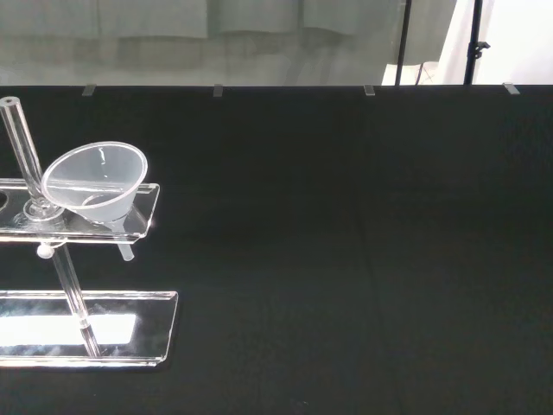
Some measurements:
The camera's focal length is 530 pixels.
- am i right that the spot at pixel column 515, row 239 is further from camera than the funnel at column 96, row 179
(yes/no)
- yes
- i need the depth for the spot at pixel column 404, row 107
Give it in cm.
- 99.6 centimetres
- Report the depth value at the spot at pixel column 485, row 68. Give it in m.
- 1.226 metres
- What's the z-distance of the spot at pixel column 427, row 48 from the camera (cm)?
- 118.9 centimetres
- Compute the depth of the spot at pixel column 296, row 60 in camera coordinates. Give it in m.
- 1.155 metres
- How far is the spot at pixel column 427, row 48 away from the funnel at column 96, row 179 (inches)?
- 36.3 inches
